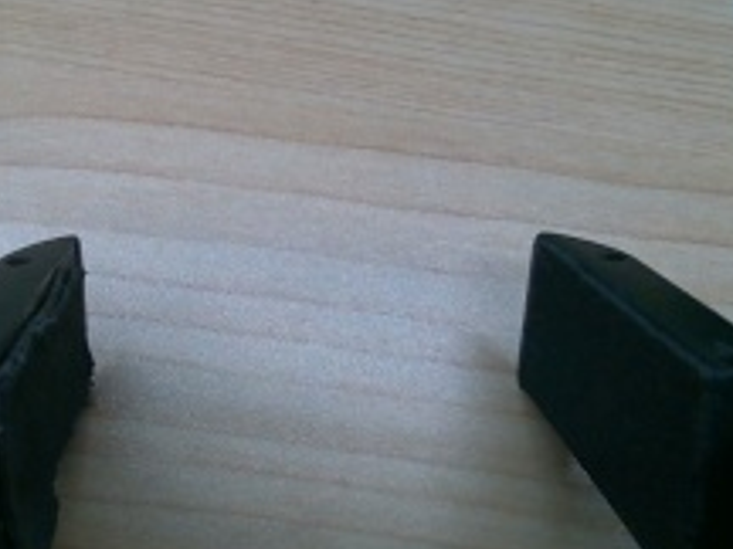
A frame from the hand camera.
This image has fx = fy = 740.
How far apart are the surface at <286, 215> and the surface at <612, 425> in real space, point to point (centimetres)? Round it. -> Straight line: 6cm.
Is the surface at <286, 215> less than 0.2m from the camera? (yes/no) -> yes
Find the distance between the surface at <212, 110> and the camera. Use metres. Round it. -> 0.13m, roughly.
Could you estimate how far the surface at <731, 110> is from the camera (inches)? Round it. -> Estimated at 6in.
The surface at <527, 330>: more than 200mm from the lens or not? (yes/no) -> no
